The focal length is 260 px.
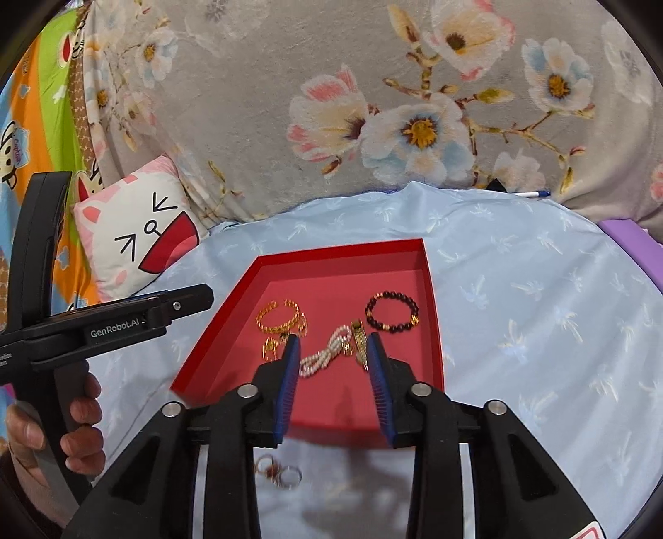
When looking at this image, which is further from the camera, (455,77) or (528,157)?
(528,157)

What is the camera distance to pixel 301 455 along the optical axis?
0.580 feet

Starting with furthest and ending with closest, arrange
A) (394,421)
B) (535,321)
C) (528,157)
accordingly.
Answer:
(528,157), (535,321), (394,421)

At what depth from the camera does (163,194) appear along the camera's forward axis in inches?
21.37

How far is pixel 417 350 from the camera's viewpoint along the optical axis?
238 mm

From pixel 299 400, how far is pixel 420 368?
0.385 feet

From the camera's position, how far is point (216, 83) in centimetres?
37.9

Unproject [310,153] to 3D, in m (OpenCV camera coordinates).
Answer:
(-0.048, -0.263, 0.490)

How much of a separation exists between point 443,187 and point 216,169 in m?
0.53

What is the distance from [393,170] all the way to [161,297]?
0.48 meters

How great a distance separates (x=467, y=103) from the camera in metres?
0.33

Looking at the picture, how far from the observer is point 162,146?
558 millimetres

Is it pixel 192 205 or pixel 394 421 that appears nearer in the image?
pixel 394 421

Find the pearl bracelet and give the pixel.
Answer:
(325, 355)

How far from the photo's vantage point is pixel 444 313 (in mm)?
269

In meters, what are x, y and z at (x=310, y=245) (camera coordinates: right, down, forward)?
(-0.040, -0.060, 0.454)

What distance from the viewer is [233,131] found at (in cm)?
46.9

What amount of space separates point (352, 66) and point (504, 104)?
10.93 inches
